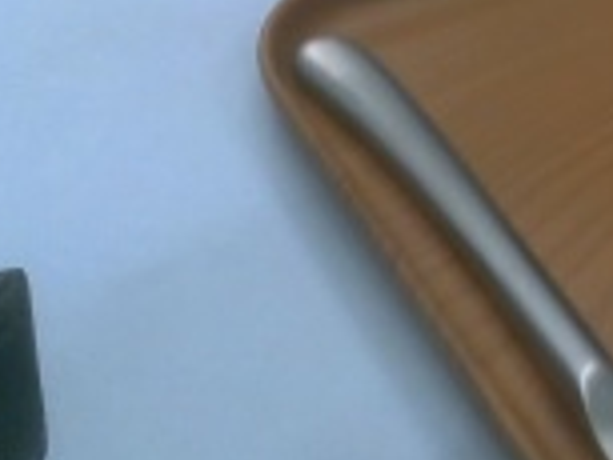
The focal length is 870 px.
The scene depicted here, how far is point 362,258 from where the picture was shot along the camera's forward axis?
0.598 ft

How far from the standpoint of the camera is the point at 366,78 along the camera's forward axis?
206mm

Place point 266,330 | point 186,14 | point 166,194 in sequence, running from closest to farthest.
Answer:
point 266,330 < point 166,194 < point 186,14

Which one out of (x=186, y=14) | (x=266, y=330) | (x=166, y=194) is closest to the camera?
(x=266, y=330)

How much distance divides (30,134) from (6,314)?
0.431ft

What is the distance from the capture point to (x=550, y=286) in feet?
0.554

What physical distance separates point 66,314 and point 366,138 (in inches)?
2.95

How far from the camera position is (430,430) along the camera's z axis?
0.518 ft

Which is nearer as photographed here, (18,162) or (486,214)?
(486,214)

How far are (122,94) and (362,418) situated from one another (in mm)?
104

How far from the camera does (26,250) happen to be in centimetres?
18.6

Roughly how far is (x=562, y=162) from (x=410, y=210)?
37mm

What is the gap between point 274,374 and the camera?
16.6 cm

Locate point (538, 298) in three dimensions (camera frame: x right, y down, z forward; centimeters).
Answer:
(4.5, 1.3, 16.6)

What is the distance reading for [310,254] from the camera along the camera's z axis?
18.3 cm

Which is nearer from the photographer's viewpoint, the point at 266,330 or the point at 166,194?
the point at 266,330

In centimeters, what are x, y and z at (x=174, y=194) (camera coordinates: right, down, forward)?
(-2.9, -0.8, 19.5)

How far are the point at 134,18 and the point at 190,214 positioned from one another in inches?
2.78

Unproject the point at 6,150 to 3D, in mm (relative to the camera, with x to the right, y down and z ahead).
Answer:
(-69, -18, 204)

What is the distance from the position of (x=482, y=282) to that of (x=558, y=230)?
2.2cm

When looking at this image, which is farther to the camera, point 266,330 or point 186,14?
point 186,14

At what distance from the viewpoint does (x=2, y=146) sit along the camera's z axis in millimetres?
206

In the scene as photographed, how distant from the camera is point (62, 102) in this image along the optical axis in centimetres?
21.4
